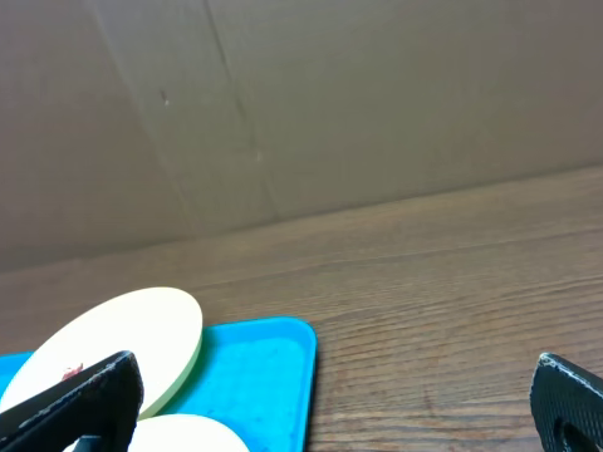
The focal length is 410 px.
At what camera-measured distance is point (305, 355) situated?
361 millimetres

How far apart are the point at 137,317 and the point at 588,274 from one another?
1.508 feet

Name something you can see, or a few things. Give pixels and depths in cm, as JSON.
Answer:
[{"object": "tray", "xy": [270, 364], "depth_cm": 36.7}]

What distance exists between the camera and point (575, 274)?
1.191ft

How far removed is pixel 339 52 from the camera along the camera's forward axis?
20.79 inches

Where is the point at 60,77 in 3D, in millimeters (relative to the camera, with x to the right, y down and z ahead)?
(-337, -210, 597)

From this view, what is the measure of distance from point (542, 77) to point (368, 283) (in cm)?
35.6

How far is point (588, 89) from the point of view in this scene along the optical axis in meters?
0.501

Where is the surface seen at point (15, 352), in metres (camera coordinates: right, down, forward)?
(-0.344, 0.153, 0.518)

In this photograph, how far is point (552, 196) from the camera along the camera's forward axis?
19.86 inches

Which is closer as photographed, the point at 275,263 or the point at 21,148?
the point at 275,263

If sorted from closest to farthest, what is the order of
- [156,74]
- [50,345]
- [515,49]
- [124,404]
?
[124,404]
[50,345]
[515,49]
[156,74]

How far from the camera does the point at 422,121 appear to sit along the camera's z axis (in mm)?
556

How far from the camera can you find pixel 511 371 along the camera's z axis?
11.46 inches

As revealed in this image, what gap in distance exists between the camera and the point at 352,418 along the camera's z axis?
29.7 centimetres

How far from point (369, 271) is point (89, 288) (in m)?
0.427

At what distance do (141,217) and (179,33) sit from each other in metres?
0.306

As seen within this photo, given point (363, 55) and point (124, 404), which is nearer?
point (124, 404)
